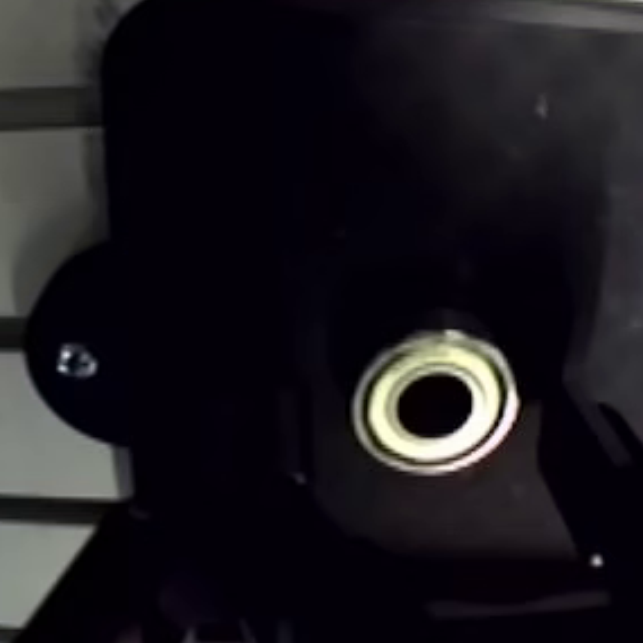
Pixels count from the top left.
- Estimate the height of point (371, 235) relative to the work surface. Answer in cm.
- Its height is 0.0 cm.
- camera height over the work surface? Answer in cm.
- It's 15.8 cm up.
